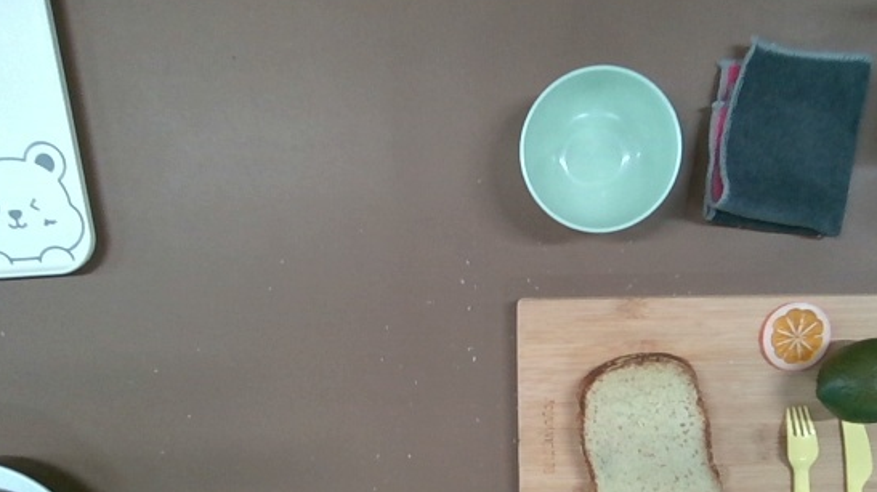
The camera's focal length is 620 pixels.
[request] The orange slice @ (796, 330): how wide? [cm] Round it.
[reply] The physical width of the orange slice @ (796, 330) comes out to 6 centimetres.
